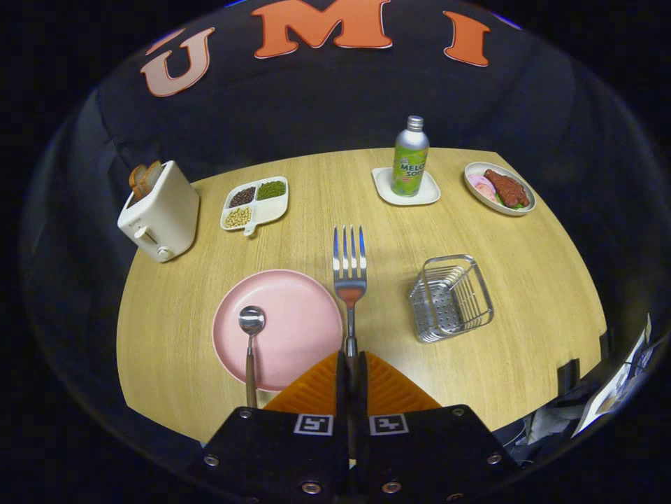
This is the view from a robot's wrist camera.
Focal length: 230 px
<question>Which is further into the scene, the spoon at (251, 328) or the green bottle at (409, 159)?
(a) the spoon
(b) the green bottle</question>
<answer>(b) the green bottle</answer>
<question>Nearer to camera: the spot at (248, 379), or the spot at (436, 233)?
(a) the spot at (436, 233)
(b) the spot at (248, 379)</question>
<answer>(b) the spot at (248, 379)</answer>
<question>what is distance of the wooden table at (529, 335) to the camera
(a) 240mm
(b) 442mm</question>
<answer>(a) 240mm</answer>
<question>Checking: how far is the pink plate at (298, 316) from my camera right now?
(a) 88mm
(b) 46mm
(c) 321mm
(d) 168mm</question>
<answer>(c) 321mm</answer>
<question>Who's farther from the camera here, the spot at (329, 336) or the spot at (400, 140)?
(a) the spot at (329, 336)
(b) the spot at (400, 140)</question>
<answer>(b) the spot at (400, 140)</answer>
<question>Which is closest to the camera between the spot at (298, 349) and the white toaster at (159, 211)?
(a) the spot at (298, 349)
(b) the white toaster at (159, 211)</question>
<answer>(a) the spot at (298, 349)</answer>
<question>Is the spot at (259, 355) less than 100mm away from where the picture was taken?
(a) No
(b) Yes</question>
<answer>(a) No</answer>
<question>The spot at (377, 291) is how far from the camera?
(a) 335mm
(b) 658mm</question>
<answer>(a) 335mm</answer>
